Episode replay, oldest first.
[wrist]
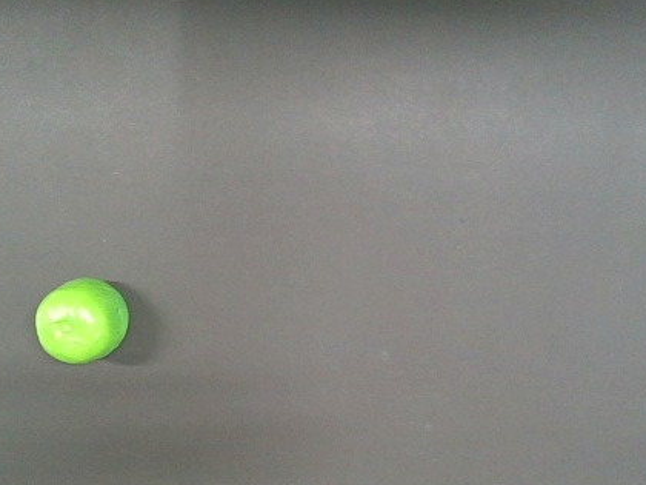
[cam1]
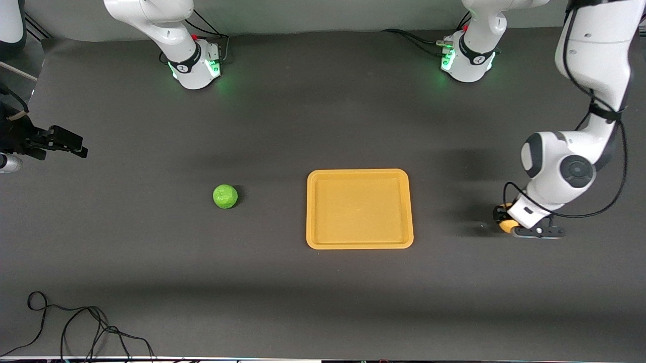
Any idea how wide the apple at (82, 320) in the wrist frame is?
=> I'd estimate 8.3 centimeters.
